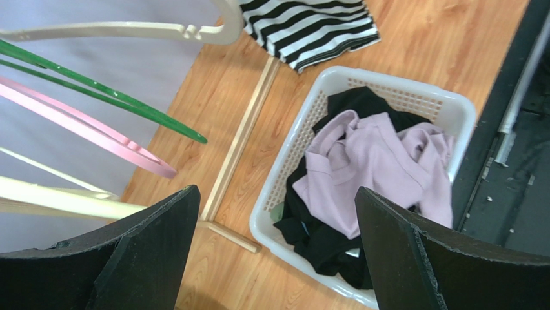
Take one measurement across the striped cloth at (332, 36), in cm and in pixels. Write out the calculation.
Real size ≈ 27.8 cm
Edges: (252, 36), (379, 36)
Apparent size = 379 − 252 = 127 px
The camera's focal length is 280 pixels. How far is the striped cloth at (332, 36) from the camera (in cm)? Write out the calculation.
Distance = focal length × real size ÷ apparent size = 280 × 27.8 ÷ 127 = 61.3 cm
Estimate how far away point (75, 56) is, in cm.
55.1
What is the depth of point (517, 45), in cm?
51.4
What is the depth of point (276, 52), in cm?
64.3
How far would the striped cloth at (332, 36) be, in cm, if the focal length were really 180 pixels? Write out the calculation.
Distance = focal length × real size ÷ apparent size = 180 × 27.8 ÷ 127 = 39.4 cm
